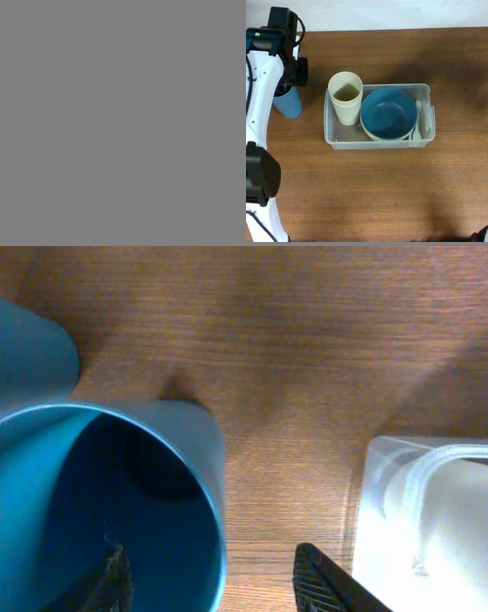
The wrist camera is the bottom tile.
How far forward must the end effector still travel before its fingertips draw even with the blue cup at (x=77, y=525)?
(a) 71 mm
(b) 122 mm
(a)
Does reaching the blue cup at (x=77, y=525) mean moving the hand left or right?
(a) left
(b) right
(a)
